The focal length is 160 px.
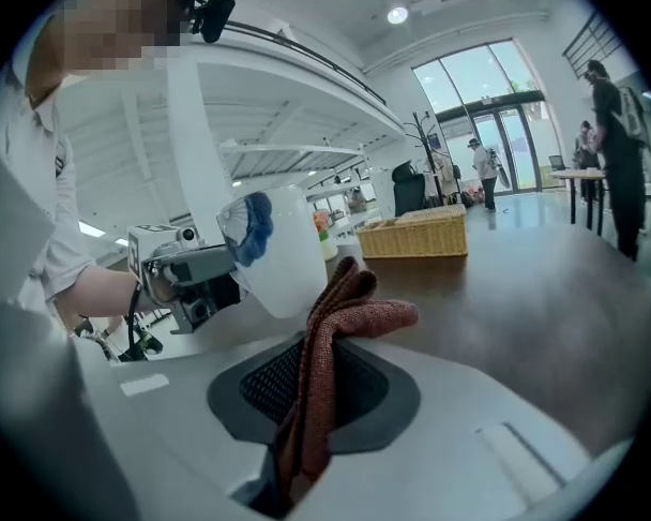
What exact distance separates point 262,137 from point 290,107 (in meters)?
0.845

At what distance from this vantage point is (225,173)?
785 mm

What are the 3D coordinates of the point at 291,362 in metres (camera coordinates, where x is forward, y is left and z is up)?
(0.086, 0.020, -0.060)

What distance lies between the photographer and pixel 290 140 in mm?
2868

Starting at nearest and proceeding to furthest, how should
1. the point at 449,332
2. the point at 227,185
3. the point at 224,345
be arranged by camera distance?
1. the point at 449,332
2. the point at 224,345
3. the point at 227,185

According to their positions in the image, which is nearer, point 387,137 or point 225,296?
point 225,296

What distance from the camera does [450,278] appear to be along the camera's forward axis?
276 mm

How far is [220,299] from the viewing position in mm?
204

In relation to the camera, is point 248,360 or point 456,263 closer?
point 248,360

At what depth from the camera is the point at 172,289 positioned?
153 millimetres

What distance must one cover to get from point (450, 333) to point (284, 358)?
8.51 inches

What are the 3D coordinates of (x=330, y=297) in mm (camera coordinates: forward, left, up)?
(106, -3, -25)

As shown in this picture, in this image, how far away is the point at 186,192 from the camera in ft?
2.361

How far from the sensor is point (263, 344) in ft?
0.274

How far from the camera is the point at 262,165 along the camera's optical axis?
137.4cm

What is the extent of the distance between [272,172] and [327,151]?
66.0 centimetres

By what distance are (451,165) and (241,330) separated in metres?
5.191

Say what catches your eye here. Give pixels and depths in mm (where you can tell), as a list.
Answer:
- folded reddish-brown cloth [330,356]: 92 mm
- mug [275,253]
